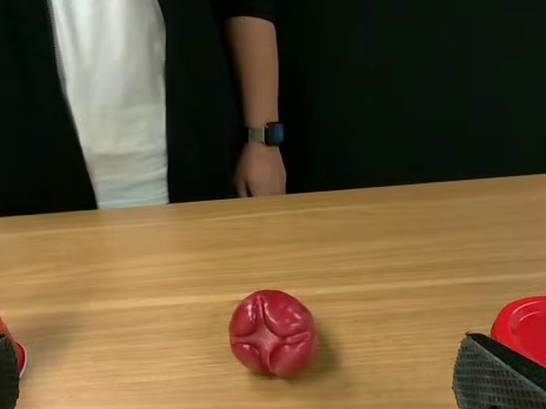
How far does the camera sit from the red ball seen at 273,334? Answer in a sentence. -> In camera coordinates, the red ball seen at 273,334 has a depth of 321 mm.
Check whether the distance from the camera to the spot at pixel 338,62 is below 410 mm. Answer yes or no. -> No.
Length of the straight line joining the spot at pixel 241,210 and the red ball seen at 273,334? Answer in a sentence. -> The distance separating the spot at pixel 241,210 and the red ball seen at 273,334 is roughly 300 mm.
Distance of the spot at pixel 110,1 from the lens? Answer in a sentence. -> In camera coordinates, the spot at pixel 110,1 has a depth of 573 mm.
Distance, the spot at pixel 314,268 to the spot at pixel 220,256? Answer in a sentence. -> Going straight from the spot at pixel 314,268 to the spot at pixel 220,256 covers 106 mm.
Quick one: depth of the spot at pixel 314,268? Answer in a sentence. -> In camera coordinates, the spot at pixel 314,268 has a depth of 468 mm.
